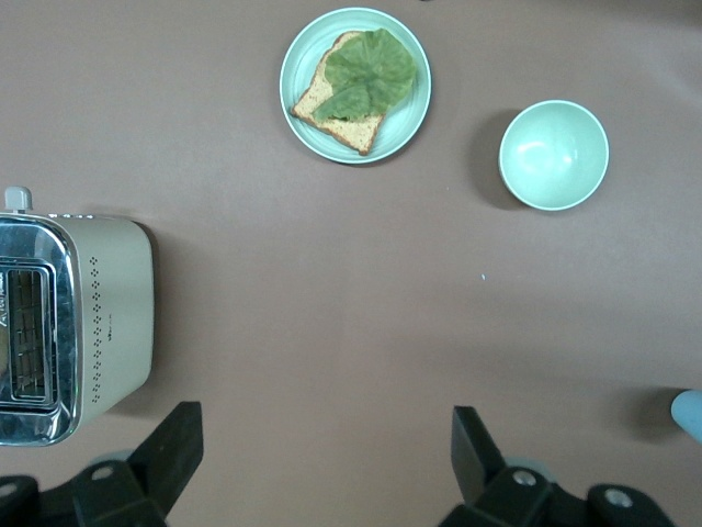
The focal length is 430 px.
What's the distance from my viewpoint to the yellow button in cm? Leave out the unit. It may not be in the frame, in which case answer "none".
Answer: none
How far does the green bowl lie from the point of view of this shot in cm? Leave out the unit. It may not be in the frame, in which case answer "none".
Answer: 56.7
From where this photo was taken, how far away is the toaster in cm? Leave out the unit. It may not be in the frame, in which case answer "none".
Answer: 44.5
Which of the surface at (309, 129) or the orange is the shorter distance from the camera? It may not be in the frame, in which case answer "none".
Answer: none
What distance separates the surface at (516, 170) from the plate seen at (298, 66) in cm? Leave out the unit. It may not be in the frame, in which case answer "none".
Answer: 32.4
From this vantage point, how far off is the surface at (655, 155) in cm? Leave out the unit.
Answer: 57.5
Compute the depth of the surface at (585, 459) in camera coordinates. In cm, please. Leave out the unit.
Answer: 61.8
